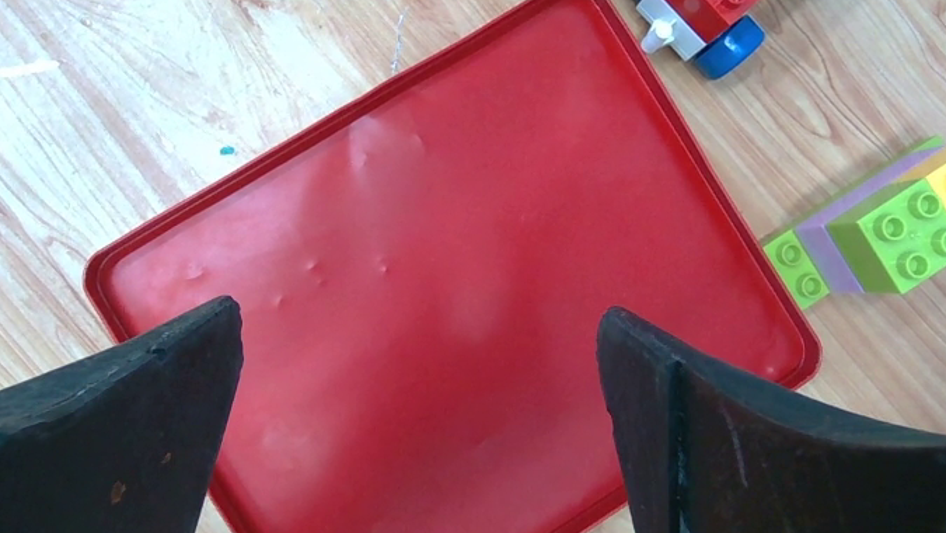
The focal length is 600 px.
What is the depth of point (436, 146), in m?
0.258
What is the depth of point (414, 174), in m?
0.257
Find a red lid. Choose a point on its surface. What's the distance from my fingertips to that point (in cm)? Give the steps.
Where the fingertips would meet: at (418, 315), depth ≈ 14.9 cm
Red lid: at (495, 202), depth ≈ 25.8 cm
Ahead = object depth - fingertip depth = 25.8 - 14.9 = 10.9 cm
Right of the fingertips ≈ 2.9 cm
Down from the fingertips ≈ -3.5 cm
Straight-line distance = sqrt(ahead^2 + right^2 + down^2) = sqrt(10.9^2 + 2.9^2 + (-3.5)^2) = 11.8 cm
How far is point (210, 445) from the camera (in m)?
0.129
